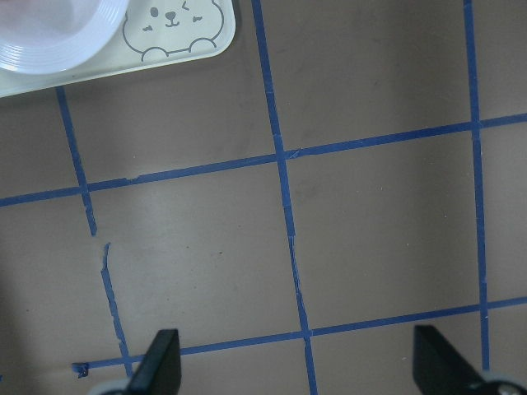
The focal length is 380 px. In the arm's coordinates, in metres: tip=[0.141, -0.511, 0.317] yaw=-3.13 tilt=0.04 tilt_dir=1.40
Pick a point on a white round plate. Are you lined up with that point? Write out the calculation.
White round plate: at (48, 36)
Going straight down, the gripper lands at: (277, 210)
Offset right in the image ≈ -0.259 m
Offset up in the image ≈ 0.207 m
Image right, in the arm's axes = (cos(yaw), sin(yaw)) = (cos(-3.13), sin(-3.13)) = (-1.000, -0.012)
Image up, in the arm's axes = (-sin(yaw), cos(yaw)) = (0.012, -1.000)
Move = offset right × image right + offset up × image up = -0.259 × (-1.000, -0.012) + 0.207 × (0.012, -1.000) = (0.261, -0.204) m
New position = tip + move = (0.141, -0.511) + (0.261, -0.204) = (0.402, -0.715) m
Length of the move = √(0.261² + (-0.204)²) = 0.331 m
Lined up (within 0.02 m)? 0.331 ≥ 0.02, so no
